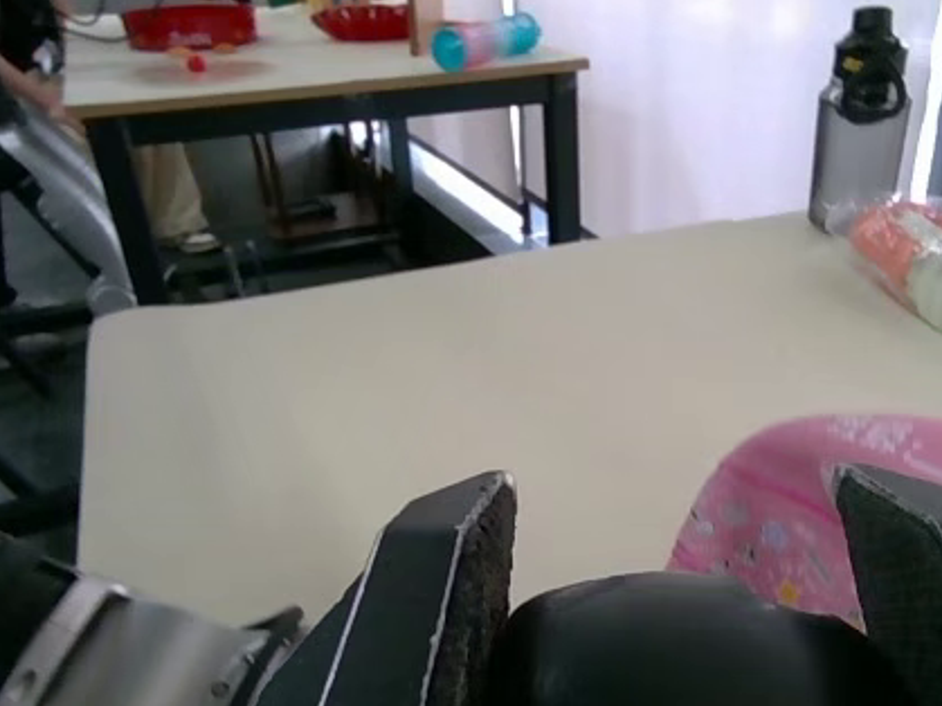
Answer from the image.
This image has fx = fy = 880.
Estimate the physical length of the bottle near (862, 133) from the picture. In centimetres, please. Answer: 18.5
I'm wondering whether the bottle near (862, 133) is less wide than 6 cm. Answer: No.
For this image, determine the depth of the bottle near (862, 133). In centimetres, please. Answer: 84.2
